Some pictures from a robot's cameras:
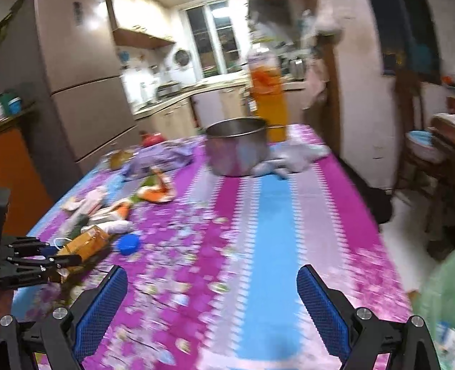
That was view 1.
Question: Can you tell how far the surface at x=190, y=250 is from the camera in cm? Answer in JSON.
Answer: {"estimate_cm": 28}

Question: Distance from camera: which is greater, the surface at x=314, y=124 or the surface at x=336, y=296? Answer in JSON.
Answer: {"estimate": "surface at x=314, y=124"}

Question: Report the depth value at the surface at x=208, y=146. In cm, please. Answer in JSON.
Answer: {"estimate_cm": 44}

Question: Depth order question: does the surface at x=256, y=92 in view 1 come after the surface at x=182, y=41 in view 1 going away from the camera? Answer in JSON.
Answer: {"estimate": false}

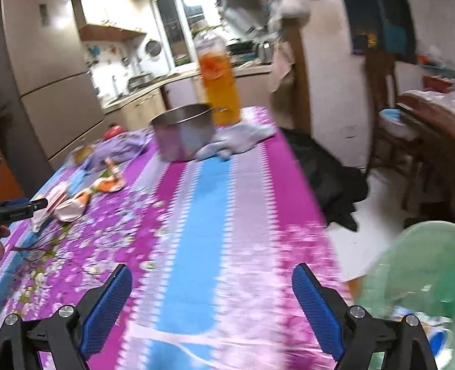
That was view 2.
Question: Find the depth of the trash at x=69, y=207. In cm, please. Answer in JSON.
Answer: {"estimate_cm": 33}

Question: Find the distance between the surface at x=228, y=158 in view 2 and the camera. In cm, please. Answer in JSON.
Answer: {"estimate_cm": 42}

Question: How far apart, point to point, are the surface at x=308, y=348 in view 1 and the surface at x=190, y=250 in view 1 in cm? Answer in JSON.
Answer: {"estimate_cm": 19}

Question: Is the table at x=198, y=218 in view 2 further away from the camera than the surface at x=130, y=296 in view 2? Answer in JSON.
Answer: {"estimate": true}

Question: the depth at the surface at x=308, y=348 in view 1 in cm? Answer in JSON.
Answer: {"estimate_cm": 14}

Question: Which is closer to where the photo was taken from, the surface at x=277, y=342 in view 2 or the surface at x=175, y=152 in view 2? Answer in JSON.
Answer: {"estimate": "surface at x=277, y=342 in view 2"}

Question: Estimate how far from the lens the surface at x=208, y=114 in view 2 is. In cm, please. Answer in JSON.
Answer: {"estimate_cm": 42}

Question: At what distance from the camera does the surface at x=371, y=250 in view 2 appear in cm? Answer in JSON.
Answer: {"estimate_cm": 97}

